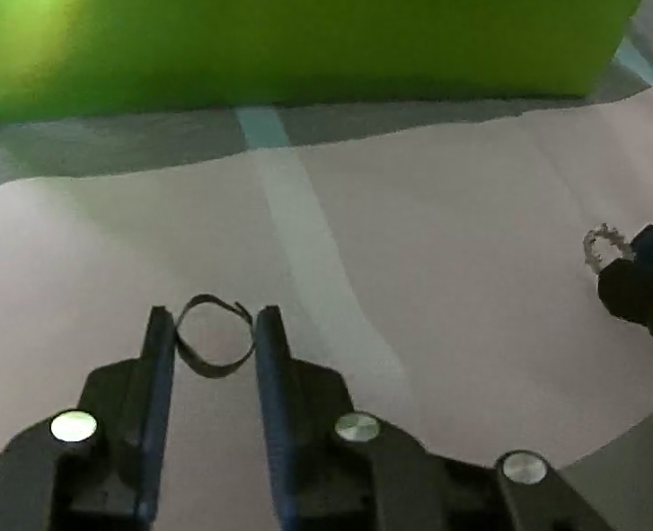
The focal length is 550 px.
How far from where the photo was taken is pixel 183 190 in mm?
171

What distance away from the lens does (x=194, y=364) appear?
143 mm

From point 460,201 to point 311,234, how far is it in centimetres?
5.5

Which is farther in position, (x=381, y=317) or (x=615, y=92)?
(x=615, y=92)

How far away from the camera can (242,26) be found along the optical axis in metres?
0.161

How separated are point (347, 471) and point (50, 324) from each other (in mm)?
103

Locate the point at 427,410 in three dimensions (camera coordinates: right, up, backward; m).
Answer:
(0.029, -0.040, -0.147)

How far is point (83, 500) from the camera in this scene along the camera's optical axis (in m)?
0.065

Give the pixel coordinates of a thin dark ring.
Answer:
[212, 342]

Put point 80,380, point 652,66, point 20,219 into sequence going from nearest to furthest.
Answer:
point 80,380 → point 20,219 → point 652,66

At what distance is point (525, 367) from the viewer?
0.158 m

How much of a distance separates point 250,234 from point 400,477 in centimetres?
10.9

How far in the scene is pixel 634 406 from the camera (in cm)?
15.6

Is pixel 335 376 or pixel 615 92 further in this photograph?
pixel 615 92

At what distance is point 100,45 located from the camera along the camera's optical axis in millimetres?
153

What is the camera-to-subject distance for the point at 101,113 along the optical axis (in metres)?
0.179

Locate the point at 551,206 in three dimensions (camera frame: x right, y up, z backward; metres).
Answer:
(0.084, 0.019, -0.193)

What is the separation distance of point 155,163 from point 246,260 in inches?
1.86
